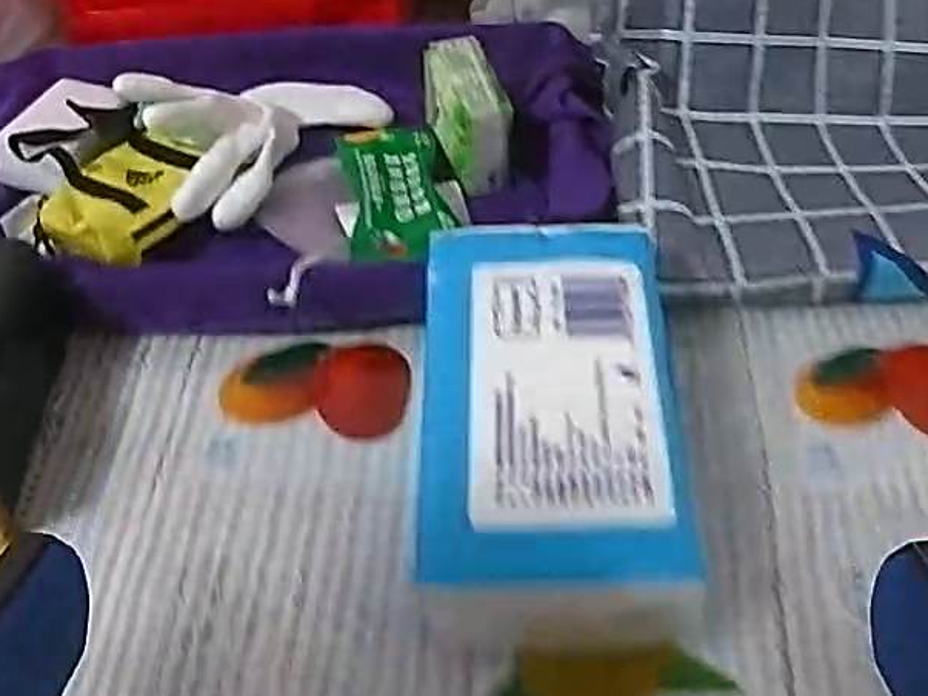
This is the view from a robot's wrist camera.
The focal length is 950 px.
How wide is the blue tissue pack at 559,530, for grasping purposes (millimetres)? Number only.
88

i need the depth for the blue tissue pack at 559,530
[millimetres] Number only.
283

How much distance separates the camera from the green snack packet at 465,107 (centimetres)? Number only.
45.3

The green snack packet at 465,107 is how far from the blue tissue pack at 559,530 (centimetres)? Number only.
23.5

